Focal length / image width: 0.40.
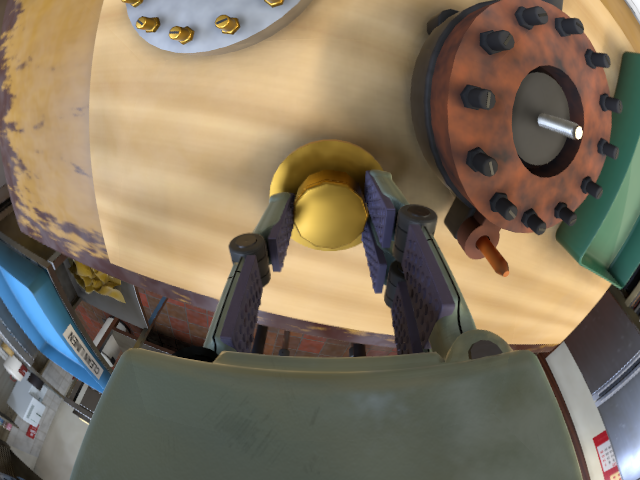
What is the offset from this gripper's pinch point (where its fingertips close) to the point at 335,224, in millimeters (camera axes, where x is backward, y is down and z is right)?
(-4, 1, 3)

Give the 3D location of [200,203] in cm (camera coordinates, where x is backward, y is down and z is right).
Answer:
(-18.1, -2.8, -9.2)

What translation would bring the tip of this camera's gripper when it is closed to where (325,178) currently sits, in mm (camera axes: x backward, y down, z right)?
(4, -22, -2)

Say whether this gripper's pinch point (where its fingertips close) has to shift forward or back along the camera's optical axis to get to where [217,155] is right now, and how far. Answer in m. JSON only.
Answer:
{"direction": "forward", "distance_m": 0.030}

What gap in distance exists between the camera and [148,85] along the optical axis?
12.9 cm

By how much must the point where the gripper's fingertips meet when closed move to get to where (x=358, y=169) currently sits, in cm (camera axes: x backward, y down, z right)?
(-0.8, -3.0, 1.7)

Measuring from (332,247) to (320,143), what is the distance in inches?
2.25

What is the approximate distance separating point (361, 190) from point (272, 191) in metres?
0.05

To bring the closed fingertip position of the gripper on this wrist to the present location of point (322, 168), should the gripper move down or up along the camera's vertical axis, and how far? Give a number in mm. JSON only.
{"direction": "up", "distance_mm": 30}

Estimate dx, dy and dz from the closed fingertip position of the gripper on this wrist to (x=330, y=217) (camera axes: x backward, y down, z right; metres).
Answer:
(-0.002, -0.002, 0.001)

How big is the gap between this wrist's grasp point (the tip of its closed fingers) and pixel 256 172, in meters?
0.07

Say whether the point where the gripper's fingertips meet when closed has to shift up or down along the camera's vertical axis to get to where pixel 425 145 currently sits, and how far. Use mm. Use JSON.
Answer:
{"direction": "up", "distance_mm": 42}

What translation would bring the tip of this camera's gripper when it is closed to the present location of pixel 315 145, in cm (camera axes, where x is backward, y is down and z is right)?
(-0.1, -4.2, -0.7)

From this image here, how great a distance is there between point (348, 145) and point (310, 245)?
69mm

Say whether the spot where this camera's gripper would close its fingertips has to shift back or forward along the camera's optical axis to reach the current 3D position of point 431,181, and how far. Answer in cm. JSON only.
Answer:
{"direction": "forward", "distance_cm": 3.5}

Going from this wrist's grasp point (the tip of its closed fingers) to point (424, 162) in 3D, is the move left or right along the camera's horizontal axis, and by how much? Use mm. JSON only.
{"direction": "right", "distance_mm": 66}

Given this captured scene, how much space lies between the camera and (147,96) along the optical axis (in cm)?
13.4

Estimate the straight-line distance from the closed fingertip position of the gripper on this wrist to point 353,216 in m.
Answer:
0.01

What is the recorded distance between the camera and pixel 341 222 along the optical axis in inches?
5.24

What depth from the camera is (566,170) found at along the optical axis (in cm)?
9.3
